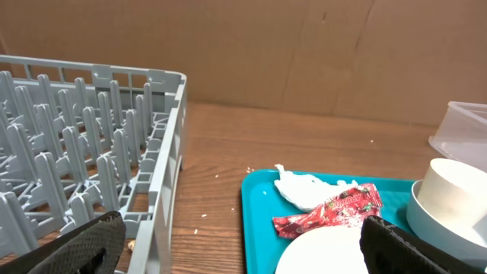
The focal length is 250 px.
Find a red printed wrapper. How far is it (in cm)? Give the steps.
Location: (351, 206)
Opposite edges: (279, 236), (380, 198)
Size in the image = sqrt((380 - 279)^2 + (236 - 198)^2) = 108 px
Actual size: about 13.4 cm
Distance = focal length * actual size / size in the image = 250 * 13.4 / 108 = 31.0 cm
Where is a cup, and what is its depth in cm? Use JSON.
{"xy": [452, 195], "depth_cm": 28.6}
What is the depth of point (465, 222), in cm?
29.2
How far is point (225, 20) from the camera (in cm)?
52.3
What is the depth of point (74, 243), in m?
0.068
